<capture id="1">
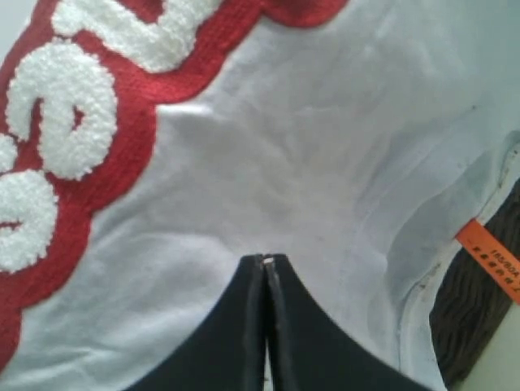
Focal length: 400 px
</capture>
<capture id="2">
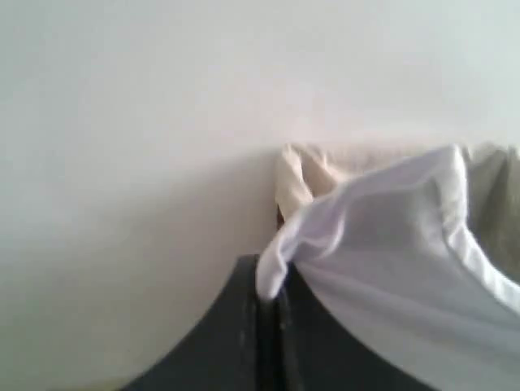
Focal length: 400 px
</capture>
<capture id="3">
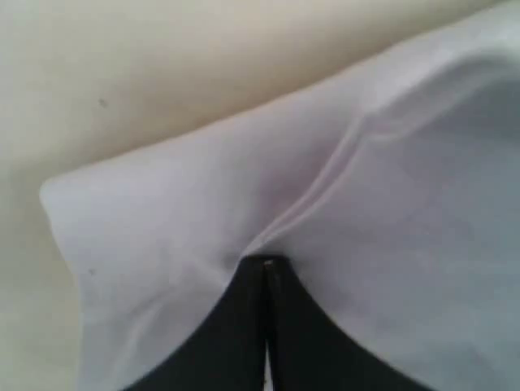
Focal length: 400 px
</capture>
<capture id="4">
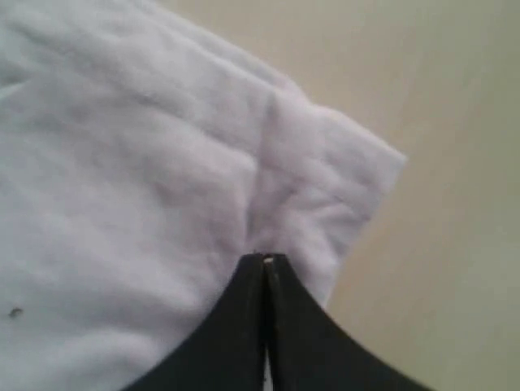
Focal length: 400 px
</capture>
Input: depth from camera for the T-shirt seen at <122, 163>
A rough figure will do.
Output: From the viewpoint of this photo, the T-shirt seen at <122, 163> is 119 mm away.
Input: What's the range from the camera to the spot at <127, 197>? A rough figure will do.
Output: In this image, the depth of the spot at <127, 197> is roughly 118 mm.
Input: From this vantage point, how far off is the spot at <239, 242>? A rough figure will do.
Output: The z-distance from the camera to the spot at <239, 242> is 122 mm.
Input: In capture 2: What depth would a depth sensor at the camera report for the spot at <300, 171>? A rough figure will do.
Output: The estimated depth of the spot at <300, 171> from the camera is 445 mm.
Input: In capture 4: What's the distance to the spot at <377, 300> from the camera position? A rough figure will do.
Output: The estimated depth of the spot at <377, 300> from the camera is 150 mm.
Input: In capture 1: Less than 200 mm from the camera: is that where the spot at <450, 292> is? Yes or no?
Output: no
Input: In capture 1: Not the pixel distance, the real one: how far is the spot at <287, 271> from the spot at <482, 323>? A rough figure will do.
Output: distance from the spot at <287, 271> to the spot at <482, 323> is roughly 288 mm
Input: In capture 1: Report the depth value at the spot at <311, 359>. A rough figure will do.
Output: From where the picture was taken, the spot at <311, 359> is about 66 mm away.
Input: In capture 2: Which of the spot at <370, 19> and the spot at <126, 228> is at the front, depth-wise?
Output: From the camera's viewpoint, the closer of the spot at <370, 19> and the spot at <126, 228> is the spot at <370, 19>.
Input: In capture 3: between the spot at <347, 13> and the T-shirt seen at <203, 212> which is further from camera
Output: Between the spot at <347, 13> and the T-shirt seen at <203, 212>, the one lying at greater depth is the T-shirt seen at <203, 212>.
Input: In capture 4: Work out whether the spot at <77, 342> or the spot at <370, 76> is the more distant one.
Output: Comparing the spot at <77, 342> with the spot at <370, 76>, the object at greater depth is the spot at <370, 76>.
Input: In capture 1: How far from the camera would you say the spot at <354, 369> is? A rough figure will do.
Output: The range from the camera to the spot at <354, 369> is 63 mm.
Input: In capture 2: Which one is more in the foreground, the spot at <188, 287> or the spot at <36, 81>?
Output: For the spot at <188, 287> versus the spot at <36, 81>, closer to the camera is the spot at <36, 81>.
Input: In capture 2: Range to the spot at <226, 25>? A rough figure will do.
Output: Measured from the camera, the spot at <226, 25> is 375 mm away.
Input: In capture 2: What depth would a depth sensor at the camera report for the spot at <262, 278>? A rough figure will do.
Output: Judging by eye, the spot at <262, 278> is 101 mm from the camera.
